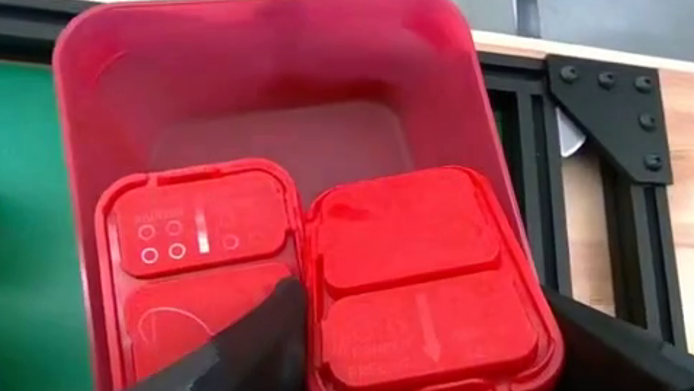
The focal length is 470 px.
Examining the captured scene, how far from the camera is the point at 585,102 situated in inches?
8.81

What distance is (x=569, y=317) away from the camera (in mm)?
83

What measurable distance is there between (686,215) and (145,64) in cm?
26.2

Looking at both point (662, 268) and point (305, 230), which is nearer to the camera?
point (305, 230)

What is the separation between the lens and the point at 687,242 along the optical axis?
23.3 centimetres

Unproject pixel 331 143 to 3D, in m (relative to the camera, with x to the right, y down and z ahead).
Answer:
(-0.006, -0.021, 0.193)

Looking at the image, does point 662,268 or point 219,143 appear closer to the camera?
point 219,143

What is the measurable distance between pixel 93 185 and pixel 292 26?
81mm

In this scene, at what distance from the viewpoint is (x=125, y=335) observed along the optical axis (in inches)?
4.19

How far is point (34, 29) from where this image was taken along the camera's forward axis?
21.1 cm

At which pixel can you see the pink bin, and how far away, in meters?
(269, 60), 0.172 meters

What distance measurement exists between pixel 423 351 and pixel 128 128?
0.430 feet

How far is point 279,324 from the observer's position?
0.082m

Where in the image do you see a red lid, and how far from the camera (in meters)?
[420,300], 0.088 meters

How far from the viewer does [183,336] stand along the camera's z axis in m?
0.106

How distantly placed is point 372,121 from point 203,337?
115 millimetres

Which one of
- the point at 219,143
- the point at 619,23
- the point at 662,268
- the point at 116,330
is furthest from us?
the point at 619,23

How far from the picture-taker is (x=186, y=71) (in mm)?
168

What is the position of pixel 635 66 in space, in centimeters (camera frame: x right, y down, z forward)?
(14.8, -6.6, 23.6)
